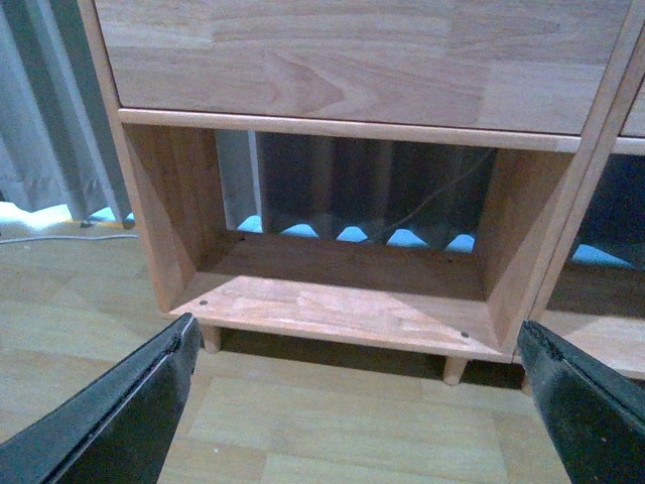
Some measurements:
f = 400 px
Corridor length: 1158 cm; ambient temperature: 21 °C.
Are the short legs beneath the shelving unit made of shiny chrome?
No, the short legs appear to be made of light-coloured wood.
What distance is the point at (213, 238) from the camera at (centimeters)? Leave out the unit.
82.5
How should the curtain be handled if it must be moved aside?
Grasp the fabric gently and draw it sideways slowly, so that it does not snag or tear.
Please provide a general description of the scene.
The scene shows a light wooden shelving unit with an empty open compartment at the bottom, standing on short legs on a pale wood-look floor. Curtains hang behind the unit, with bluish light showing beneath their wavy lower edge. Two dark gripper fingers are visible at the lower left and right of the view.
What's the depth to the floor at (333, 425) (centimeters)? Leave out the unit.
66.3
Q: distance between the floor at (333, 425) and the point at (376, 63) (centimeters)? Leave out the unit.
54.6
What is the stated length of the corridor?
1158 cm
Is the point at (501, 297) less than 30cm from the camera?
No
